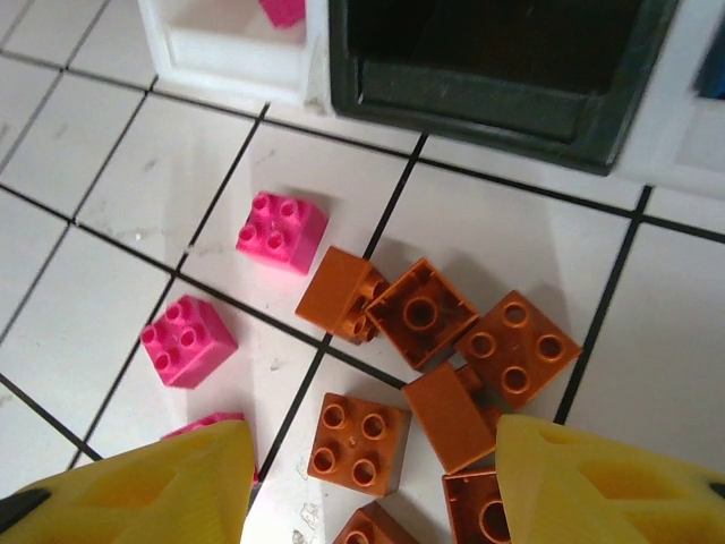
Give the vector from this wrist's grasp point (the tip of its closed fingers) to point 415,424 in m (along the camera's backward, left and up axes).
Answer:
(-0.087, -0.019, -0.025)

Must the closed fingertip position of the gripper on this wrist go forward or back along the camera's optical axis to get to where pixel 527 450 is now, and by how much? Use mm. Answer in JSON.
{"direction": "back", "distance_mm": 18}

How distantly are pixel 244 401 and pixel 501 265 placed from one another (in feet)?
0.430

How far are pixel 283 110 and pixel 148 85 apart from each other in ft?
0.379

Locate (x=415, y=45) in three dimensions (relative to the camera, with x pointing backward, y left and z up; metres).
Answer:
(-0.229, -0.027, 0.119)

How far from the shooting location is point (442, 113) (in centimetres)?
18.0

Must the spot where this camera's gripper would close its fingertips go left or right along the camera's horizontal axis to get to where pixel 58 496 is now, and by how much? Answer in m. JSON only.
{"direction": "left", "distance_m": 0.045}

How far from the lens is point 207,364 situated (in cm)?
21.0

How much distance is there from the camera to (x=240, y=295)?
0.226 meters

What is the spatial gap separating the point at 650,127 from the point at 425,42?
129 mm

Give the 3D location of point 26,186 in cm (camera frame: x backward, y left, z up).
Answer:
(-31.1, 23.6, 6.3)

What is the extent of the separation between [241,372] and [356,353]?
5.8 centimetres

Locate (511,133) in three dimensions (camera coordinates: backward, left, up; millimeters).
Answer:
(-169, -57, 54)

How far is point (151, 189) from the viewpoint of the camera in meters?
0.270

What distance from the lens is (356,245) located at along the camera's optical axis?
0.213 meters

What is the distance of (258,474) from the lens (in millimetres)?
195

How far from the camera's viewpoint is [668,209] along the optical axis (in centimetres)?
17.4

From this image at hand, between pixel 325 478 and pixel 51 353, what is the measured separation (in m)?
0.192

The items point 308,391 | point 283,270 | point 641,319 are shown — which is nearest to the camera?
point 641,319

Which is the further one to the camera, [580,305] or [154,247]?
[154,247]

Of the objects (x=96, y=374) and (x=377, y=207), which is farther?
(x=96, y=374)

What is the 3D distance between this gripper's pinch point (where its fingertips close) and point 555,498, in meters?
0.039

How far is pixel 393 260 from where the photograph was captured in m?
0.205

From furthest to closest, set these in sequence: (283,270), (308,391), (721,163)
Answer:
(283,270), (308,391), (721,163)

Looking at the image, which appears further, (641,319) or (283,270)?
(283,270)

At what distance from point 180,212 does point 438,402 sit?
18.6 cm

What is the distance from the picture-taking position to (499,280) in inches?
7.35
